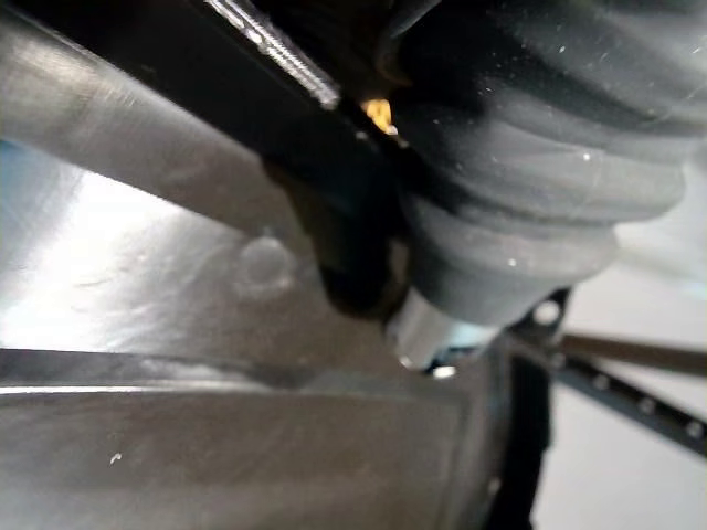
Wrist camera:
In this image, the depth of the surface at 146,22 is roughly 0.063 m.
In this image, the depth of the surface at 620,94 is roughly 0.045 m.
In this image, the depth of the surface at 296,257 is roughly 0.093 m.
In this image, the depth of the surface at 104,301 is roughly 0.071 m.
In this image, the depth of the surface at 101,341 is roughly 0.071 m.
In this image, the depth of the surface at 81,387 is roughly 0.069 m.
